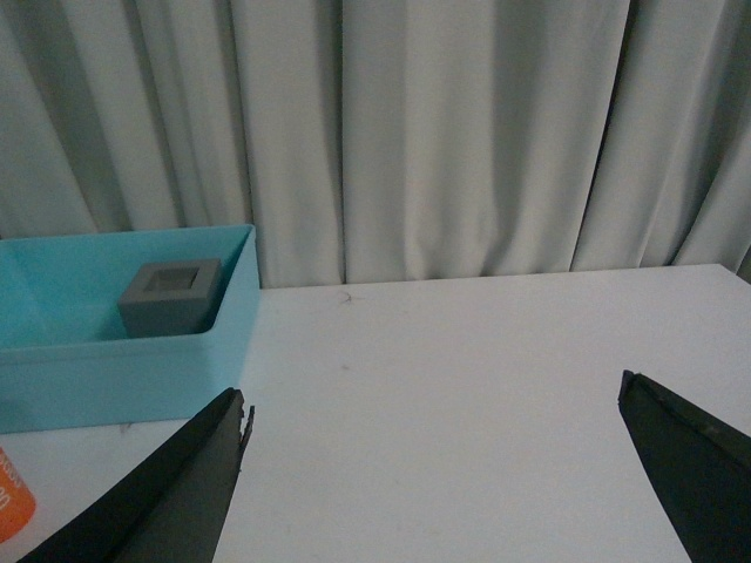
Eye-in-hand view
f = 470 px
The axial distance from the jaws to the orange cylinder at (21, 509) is 5.6 in.
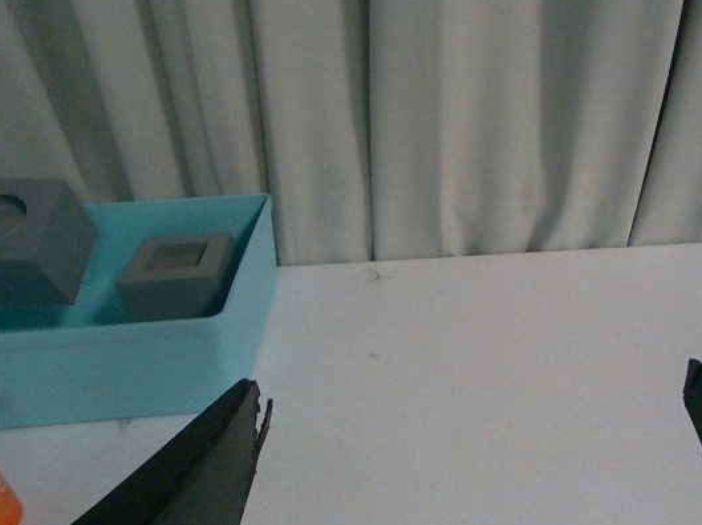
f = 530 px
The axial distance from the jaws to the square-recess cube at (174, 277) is 12.9 in.
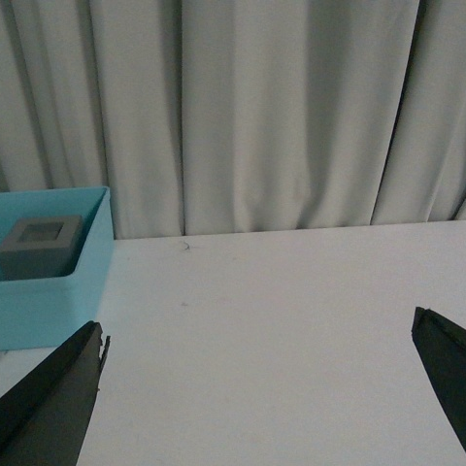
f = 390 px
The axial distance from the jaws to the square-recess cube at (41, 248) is 12.9 in.
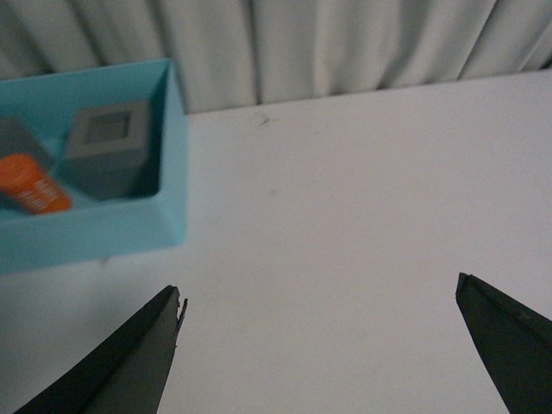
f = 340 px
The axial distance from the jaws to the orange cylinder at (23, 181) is 10.2 in.
